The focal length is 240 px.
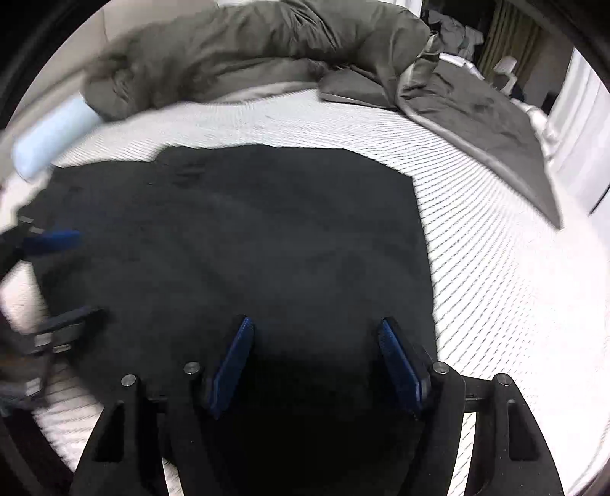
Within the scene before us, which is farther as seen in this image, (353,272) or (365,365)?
(353,272)

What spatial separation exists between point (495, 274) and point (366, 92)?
19.23 inches

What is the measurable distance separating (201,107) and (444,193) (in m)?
0.525

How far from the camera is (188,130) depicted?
12.94 inches

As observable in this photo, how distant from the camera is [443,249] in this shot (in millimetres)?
189

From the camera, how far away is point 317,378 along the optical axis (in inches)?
4.13

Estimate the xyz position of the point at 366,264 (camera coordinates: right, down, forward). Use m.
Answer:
(0.034, 0.002, 0.147)

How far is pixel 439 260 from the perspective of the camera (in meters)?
0.182

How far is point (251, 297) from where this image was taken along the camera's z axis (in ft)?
0.423

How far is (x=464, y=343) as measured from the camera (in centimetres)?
13.8

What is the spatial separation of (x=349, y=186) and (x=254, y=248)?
103 millimetres

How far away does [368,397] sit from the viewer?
9.9cm

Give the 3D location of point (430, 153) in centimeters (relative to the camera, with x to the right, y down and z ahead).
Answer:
(18.5, -17.2, 31.4)

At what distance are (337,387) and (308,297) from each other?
5.2 centimetres

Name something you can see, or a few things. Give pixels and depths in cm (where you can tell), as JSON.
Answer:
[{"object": "pale blue bolster", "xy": [53, 133]}, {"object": "bed", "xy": [495, 267], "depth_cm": 18.3}, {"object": "pants", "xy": [248, 237], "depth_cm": 15.5}]

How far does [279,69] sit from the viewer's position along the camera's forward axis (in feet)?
1.484

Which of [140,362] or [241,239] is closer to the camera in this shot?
[140,362]

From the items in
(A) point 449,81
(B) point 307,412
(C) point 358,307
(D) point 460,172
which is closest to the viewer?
(B) point 307,412
